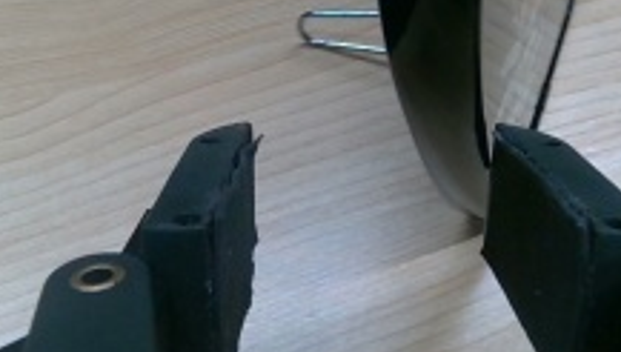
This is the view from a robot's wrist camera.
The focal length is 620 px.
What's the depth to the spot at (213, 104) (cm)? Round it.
20 centimetres.

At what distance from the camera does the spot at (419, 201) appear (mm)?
178 millimetres.

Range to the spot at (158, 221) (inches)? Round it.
3 inches.

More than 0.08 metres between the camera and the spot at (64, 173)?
Yep.

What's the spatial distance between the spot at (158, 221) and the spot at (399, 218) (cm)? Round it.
11 centimetres.

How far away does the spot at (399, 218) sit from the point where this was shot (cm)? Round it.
17 centimetres.

